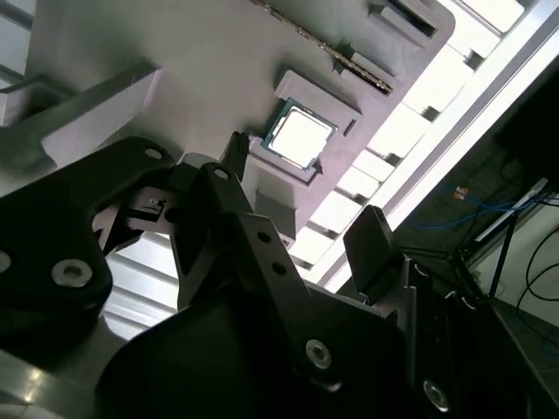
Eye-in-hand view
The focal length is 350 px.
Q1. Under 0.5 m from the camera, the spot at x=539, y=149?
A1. nope

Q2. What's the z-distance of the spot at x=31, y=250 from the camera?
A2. Estimated at 0.061 m.

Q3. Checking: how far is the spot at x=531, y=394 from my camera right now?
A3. It's about 0.084 m away.

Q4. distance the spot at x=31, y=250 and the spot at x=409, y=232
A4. It comes to 1.387 m.

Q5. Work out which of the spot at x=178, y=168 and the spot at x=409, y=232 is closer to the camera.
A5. It's the spot at x=178, y=168.

